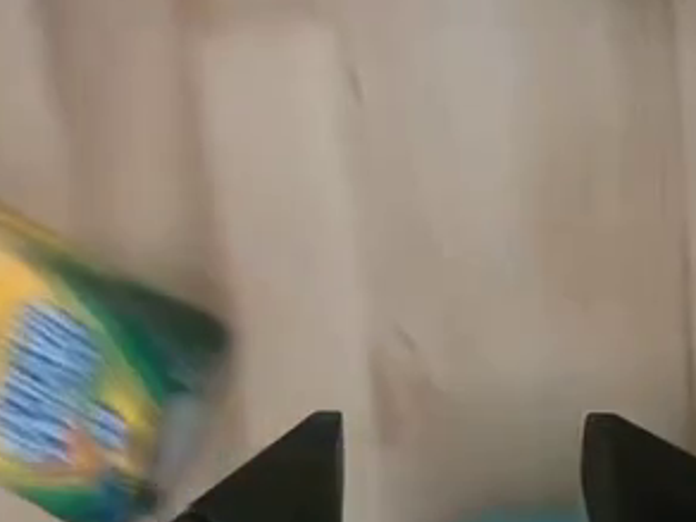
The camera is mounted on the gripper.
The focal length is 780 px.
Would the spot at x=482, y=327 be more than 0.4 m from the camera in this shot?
nope

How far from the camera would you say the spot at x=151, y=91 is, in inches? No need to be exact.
10 in

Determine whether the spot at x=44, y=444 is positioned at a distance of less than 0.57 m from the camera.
yep

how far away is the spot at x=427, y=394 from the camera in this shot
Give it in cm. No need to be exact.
23 cm

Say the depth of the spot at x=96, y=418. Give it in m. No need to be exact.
0.23 m

